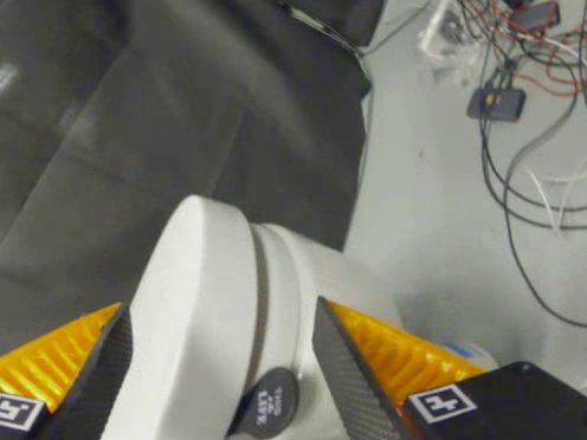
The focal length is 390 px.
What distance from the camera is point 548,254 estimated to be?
43.5 centimetres

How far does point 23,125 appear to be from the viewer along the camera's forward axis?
63.1 cm

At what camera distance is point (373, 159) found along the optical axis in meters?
0.957

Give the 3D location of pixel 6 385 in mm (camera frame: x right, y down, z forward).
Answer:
(-66, 51, 68)

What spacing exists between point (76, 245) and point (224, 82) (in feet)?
1.828

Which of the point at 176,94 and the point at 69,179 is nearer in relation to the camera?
the point at 69,179

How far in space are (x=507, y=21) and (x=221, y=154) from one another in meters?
0.686

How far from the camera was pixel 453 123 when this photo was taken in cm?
70.5

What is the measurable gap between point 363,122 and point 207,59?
47.4 centimetres

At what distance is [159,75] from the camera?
31.61 inches

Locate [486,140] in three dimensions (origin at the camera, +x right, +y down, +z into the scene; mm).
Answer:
(341, -141, 602)

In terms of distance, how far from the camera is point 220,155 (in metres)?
0.840

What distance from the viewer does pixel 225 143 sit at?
84.8 cm

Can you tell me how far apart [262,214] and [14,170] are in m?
0.542

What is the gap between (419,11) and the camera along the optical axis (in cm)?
88.2

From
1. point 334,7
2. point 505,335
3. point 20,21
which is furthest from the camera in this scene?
point 334,7

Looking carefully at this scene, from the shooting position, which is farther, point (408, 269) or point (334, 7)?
point (334, 7)
